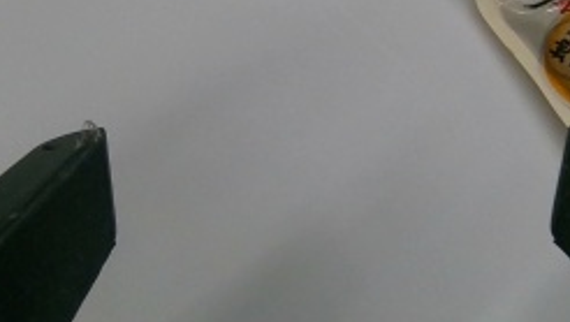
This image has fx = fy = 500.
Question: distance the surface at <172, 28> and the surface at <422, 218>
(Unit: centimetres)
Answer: 12.2 cm

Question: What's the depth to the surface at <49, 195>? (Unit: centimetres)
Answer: 7.5 cm

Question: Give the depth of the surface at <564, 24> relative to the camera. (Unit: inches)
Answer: 6.8 in

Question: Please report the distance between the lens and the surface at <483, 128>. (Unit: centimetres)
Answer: 16.8 cm

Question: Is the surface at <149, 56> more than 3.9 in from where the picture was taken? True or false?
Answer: true

